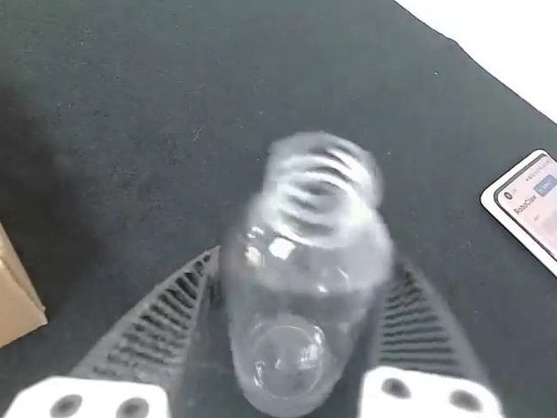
- how far away is the phone at x=533, y=210 from the camera in this shot
- Looking through the camera, the phone at x=533, y=210 is about 23.8 cm away.
- I'm trying to figure out how much farther back the spot at pixel x=540, y=24 is than the spot at pixel x=104, y=244. Any idea?
- Relative to the spot at pixel x=104, y=244, the spot at pixel x=540, y=24 is further back by 13.6 cm.
- Say how far the phone at x=533, y=210 is from the spot at pixel x=117, y=335.
- In the real scene, the phone at x=533, y=210 and the spot at pixel x=117, y=335 are separated by 23.7 cm, point to point.
